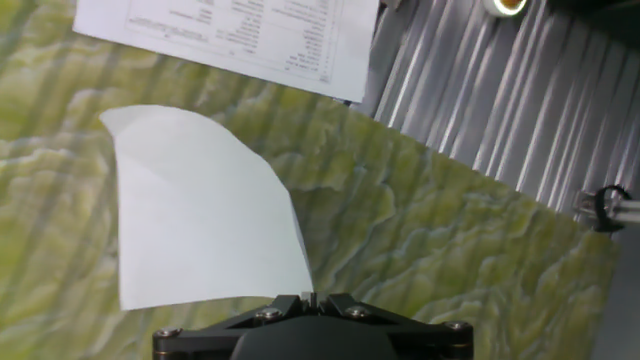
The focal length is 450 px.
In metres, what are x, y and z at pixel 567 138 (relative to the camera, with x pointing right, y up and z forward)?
(0.351, 0.054, 0.653)

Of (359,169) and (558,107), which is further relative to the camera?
(558,107)

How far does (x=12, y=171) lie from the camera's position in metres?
0.399

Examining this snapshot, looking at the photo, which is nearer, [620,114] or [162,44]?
[162,44]

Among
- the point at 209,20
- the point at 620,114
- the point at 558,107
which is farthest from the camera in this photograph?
the point at 620,114

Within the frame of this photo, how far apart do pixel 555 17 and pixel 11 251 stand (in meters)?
0.706

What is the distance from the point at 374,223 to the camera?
53.6 centimetres

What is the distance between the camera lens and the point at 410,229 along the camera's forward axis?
555 millimetres

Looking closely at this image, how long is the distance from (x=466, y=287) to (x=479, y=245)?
0.188ft

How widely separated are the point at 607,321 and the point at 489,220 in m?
0.286

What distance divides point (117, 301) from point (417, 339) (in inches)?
15.36

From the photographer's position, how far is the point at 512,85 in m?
0.613

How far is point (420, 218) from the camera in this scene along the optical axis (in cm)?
56.0

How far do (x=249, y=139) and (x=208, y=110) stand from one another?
0.167 feet

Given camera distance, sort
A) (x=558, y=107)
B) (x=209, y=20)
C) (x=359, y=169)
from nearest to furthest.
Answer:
(x=209, y=20) → (x=359, y=169) → (x=558, y=107)

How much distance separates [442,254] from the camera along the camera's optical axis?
1.881 ft

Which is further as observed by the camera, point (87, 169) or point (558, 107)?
point (558, 107)

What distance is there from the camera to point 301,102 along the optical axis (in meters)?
0.498

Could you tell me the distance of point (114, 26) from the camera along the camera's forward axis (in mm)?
427

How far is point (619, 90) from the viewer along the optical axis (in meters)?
0.689

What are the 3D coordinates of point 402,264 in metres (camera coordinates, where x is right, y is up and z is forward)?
(0.097, -0.108, 0.552)

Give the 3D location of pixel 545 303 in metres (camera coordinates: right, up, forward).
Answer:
(0.314, -0.180, 0.642)

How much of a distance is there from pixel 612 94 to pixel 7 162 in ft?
2.545
